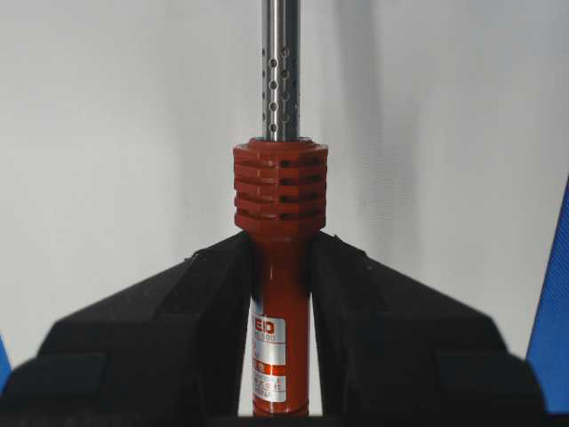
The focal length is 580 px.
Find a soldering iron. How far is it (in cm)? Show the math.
Pixel: (279, 267)
Endpoints: (235, 208), (325, 208)
Size in pixels = 325 - 235 = 90 px
Real size ≈ 2.4 cm
Distance = focal length × real size / size in pixels = 580 × 2.4 / 90 = 15.5 cm
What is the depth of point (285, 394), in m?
0.15
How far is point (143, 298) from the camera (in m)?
0.09
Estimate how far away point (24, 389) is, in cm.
6.9
